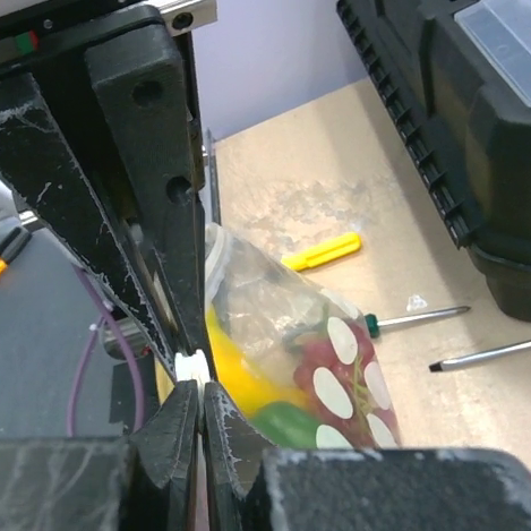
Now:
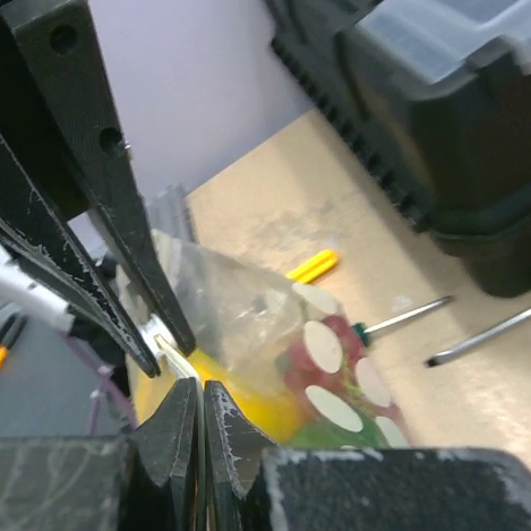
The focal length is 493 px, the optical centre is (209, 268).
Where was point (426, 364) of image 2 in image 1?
[428, 368]
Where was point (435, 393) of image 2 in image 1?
[431, 397]
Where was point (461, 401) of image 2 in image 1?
[456, 411]
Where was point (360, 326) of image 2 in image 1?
[370, 318]
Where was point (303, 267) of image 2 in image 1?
[325, 246]
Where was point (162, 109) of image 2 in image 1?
[209, 48]
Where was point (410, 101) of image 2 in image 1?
[499, 119]
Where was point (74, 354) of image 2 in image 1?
[82, 286]
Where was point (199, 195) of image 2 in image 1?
[228, 145]
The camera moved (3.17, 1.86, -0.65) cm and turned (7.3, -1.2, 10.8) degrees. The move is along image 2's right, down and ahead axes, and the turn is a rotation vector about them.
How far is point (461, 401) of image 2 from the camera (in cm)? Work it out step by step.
In image 1: (456, 411)
Lens distortion: small
With the camera's turn undone = (456, 411) rotated by (-7.3, 1.2, -10.8) degrees = (509, 430)
Shift in x = 509 − 461 = 48 px
Pixels from centre = 509 − 209 = 300 px
Depth = (focal length × move right − pixels from centre × move ahead) / shift = (493 × 3.17 − 300 × (-0.65)) / 48 = (1562.81 − (-195)) / 48 = 1757.81 / 48 = 36.6 cm
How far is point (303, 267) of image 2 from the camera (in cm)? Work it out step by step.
In image 1: (325, 246)
Lens distortion: small
With the camera's turn undone = (325, 246) rotated by (-7.3, 1.2, -10.8) degrees = (336, 286)
Shift in x = 336 − 303 = 33 px
Pixels from centre = 336 − 209 = 127 px
Depth = (focal length × move right − pixels from centre × move ahead) / shift = (493 × 3.17 − 127 × (-0.65)) / 33 = (1562.81 − (-82.55)) / 33 = 1645.36 / 33 = 49.9 cm
